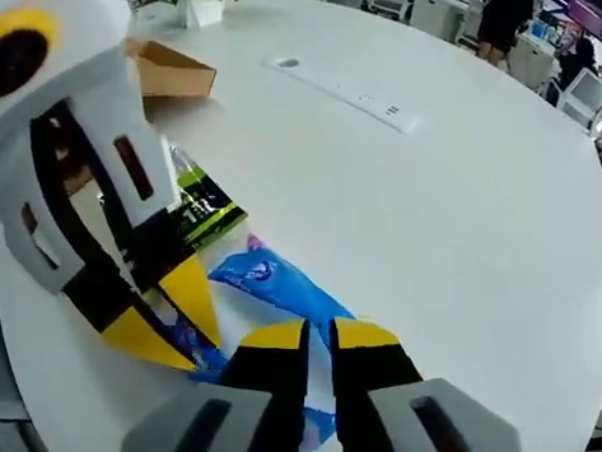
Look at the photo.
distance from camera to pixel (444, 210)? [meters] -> 0.249 meters.
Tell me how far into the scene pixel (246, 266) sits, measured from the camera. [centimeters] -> 15.9 centimeters.
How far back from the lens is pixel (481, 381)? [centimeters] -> 15.6 centimeters.
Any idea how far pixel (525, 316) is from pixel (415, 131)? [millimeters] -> 266 millimeters.
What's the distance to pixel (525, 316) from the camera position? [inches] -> 7.2 inches.
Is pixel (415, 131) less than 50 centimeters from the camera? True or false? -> True.
